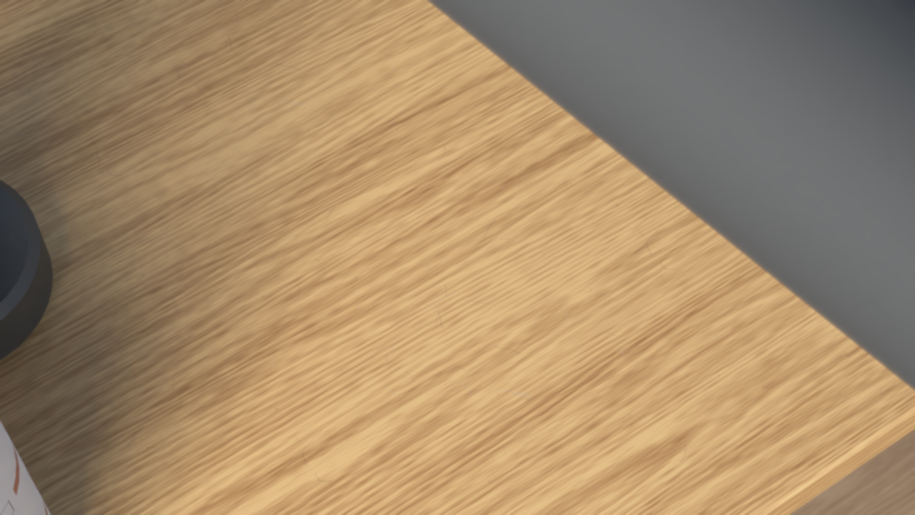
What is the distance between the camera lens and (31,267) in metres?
0.720

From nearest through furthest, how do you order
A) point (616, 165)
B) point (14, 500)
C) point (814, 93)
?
point (814, 93) → point (14, 500) → point (616, 165)

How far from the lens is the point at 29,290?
0.719 m

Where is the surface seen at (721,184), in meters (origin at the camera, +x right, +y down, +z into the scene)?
(0.042, -0.012, 0.275)

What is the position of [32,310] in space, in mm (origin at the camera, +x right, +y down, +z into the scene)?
(-179, 22, 729)

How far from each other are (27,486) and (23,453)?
0.097 metres

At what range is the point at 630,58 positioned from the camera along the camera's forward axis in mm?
269

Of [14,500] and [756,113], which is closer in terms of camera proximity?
[756,113]

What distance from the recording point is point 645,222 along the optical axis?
2.530 feet

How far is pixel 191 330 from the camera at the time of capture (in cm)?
74.3

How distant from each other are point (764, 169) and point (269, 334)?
19.39 inches

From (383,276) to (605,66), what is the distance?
0.489 meters

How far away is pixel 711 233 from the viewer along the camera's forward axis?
76.9cm

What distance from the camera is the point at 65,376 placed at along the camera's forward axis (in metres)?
0.732

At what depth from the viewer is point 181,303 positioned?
2.458 feet

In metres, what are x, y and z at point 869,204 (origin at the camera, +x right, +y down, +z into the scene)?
(0.063, -0.008, 0.266)

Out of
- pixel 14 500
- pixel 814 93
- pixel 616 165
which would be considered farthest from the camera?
pixel 616 165

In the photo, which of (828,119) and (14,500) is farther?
(14,500)

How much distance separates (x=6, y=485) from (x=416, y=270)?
0.746 feet

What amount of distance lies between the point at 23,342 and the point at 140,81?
0.143 meters

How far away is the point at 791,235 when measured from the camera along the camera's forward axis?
0.275 meters

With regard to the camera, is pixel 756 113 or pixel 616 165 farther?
pixel 616 165

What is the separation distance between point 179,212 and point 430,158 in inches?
4.55
